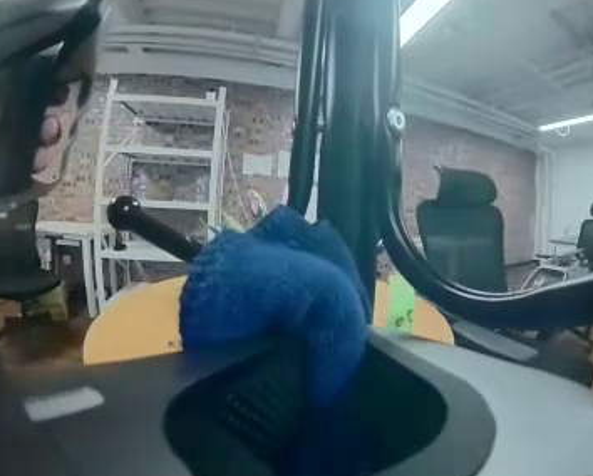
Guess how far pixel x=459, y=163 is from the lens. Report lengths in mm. 3220 mm
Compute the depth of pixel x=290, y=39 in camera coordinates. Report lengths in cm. 209.4 cm
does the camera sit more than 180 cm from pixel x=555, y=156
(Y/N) Y
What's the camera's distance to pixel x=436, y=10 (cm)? 105.5 cm
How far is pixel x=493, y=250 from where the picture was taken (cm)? 86.9 cm
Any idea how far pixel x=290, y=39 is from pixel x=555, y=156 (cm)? 499.0 cm
